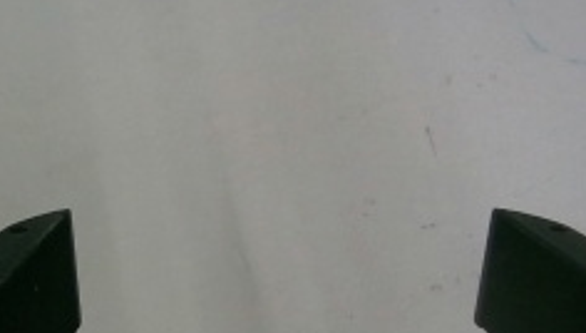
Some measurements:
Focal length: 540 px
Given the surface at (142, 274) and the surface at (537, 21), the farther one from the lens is the surface at (537, 21).
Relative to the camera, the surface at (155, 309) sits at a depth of 0.22 meters.
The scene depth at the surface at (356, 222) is 0.24 meters.
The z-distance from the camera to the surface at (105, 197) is 0.23 meters.
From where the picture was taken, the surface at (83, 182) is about 0.23 meters away.
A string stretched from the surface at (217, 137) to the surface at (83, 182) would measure 0.06 meters.
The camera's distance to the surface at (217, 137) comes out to 0.24 meters.
